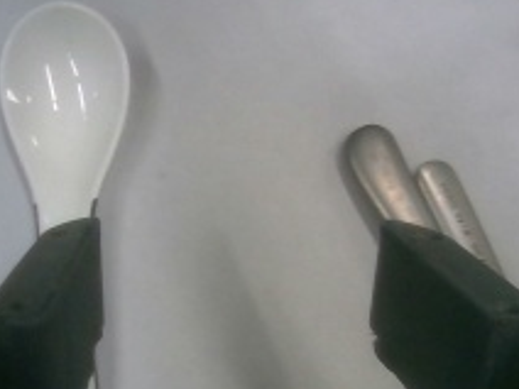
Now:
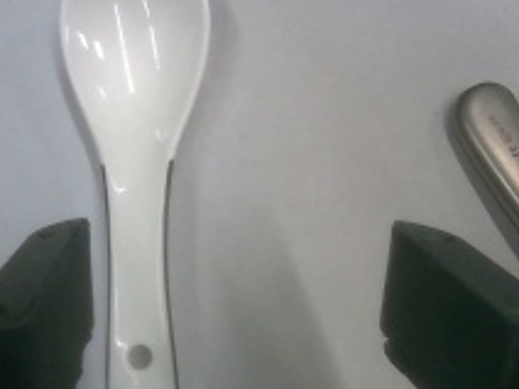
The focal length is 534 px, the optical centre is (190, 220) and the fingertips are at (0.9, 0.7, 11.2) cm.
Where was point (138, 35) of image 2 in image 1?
[67, 89]
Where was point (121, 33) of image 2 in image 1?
[52, 87]
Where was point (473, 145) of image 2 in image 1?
[358, 179]
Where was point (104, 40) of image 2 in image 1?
[37, 94]
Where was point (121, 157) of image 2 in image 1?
[51, 196]
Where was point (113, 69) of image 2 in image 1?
[46, 119]
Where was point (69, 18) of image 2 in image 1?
[7, 75]
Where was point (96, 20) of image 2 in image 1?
[31, 77]
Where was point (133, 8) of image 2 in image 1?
[62, 67]
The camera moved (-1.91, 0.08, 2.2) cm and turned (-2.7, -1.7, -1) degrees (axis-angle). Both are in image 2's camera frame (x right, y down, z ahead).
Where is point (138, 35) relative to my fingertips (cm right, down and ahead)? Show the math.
In image 1: (67, 89)
Lens distortion: small
Corrected for the turn = (67, 89) rotated by (2.7, 1.7, 1) degrees = (85, 61)
Shift in x = 85 - 138 = -53 px
Pixels from centre = 85 - 190 = -105 px
Depth = (focal length × move right - pixels from centre × move ahead) / shift = (534 × (-1.91) - (-105) × 2.2) / (-53) = (-1019.94 - (-231)) / (-53) = -788.94 / (-53) = 14.9 cm
Right of the camera = (x - centre x) × depth / focal length = (138 - 190) × 14.9 / 534 = -1.5 cm
Down from the camera = (y - centre y) × depth / focal length = (35 - 220) × 14.9 / 534 = -5.2 cm
Offset = (right, down, depth) - fingertips = (-1.5, -5.2, 14.9) - (0.9, 0.7, 11.2) = (-2.4, -5.9, 3.7) cm
Between the fingers? no
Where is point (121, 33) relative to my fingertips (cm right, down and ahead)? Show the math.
In image 1: (52, 87)
Lens distortion: small
Corrected for the turn = (52, 87) rotated by (2.7, 1.7, 1) degrees = (70, 59)
Shift in x = 70 - 121 = -51 px
Pixels from centre = 70 - 190 = -120 px
Depth = (focal length × move right - pixels from centre × move ahead) / shift = (534 × (-1.91) - (-120) × 2.2) / (-51) = (-1019.94 - (-264)) / (-51) = -755.94 / (-51) = 14.8 cm
Right of the camera = (x - centre x) × depth / focal length = (121 - 190) × 14.8 / 534 = -1.9 cm
Down from the camera = (y - centre y) × depth / focal length = (33 - 220) × 14.8 / 534 = -5.2 cm
Offset = (right, down, depth) - fingertips = (-1.9, -5.2, 14.8) - (0.9, 0.7, 11.2) = (-2.8, -5.9, 3.6) cm
Between the fingers? no
